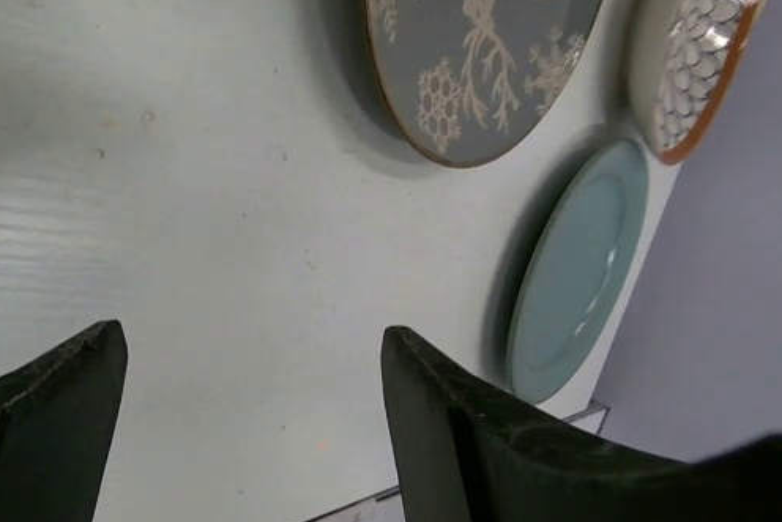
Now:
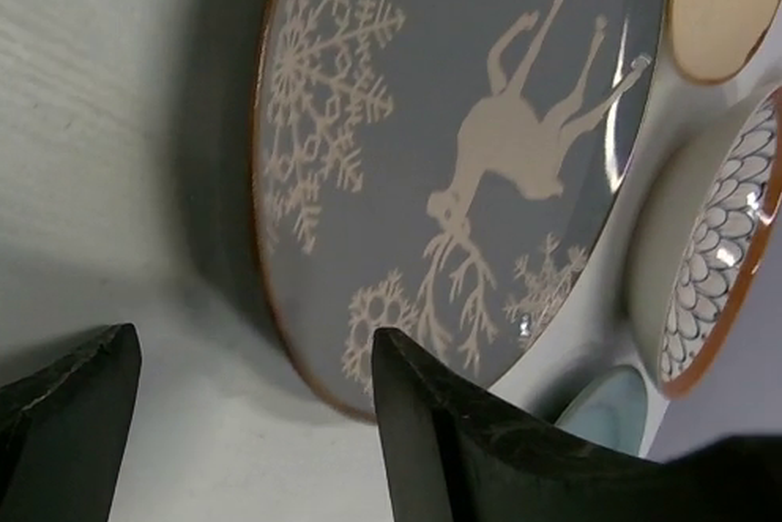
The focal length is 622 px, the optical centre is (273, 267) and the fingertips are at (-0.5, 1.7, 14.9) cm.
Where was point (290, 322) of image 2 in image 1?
[388, 87]
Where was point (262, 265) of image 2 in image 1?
[372, 46]
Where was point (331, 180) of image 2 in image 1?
out of view
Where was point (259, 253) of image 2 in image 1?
[370, 37]
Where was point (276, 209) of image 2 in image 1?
[374, 11]
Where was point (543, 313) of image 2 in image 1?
[553, 87]
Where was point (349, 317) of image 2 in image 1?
[419, 90]
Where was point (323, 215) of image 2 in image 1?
[399, 16]
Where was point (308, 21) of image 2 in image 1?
out of view
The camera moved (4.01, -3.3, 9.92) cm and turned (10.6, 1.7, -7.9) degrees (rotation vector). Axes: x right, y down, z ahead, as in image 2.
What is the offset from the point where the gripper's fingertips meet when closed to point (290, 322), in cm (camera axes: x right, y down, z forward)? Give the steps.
Match in image 1: (388, 87)
Lens distortion: small
With the camera's turn undone = (388, 87) rotated by (-10.6, -1.7, 7.9) degrees = (381, 222)
Parallax in y = 222 - 322 = -100 px
Pixels from centre = 222 - 267 = -45 px
Depth = (focal length * move down - pixels from centre * move ahead) / parallax = (622 * (-3.3) - (-45) * 9.92) / (-100) = (-2052.6 - (-446.4)) / (-100) = -1606.2 / (-100) = 16.1 cm
Right of the camera = (x - centre x) * depth / focal length = (290 - 273) * 16.1 / 622 = 0.4 cm
Down from the camera = (y - centre y) * depth / focal length = (322 - 267) * 16.1 / 622 = 1.4 cm
From the fingertips = (right, down, depth) - fingertips = (0.4, 1.4, 16.1) - (-0.5, 1.7, 14.9) = (0.9, -0.3, 1.2) cm
Between the fingers? maybe
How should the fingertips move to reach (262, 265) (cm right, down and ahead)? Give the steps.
Match in image 1: (372, 46)
Lens distortion: small
With the camera's turn undone = (372, 46) rotated by (-10.6, -1.7, 7.9) degrees = (370, 183)
Parallax in x = 370 - 262 = 108 px
Pixels from centre = 370 - 273 = 97 px
Depth = (focal length * move right - pixels from centre * move ahead) / parallax = (622 * 4.01 - 97 * 9.92) / 108 = (2494.22 - 962.24) / 108 = 1531.98 / 108 = 14.2 cm
Right of the camera = (x - centre x) * depth / focal length = (262 - 273) * 14.2 / 622 = -0.3 cm
Down from the camera = (y - centre y) * depth / focal length = (265 - 267) * 14.2 / 622 = 0.0 cm
From the fingertips = (right, down, depth) - fingertips = (-0.3, 0.0, 14.2) - (-0.5, 1.7, 14.9) = (0.2, -1.7, -0.7) cm
Between the fingers? maybe
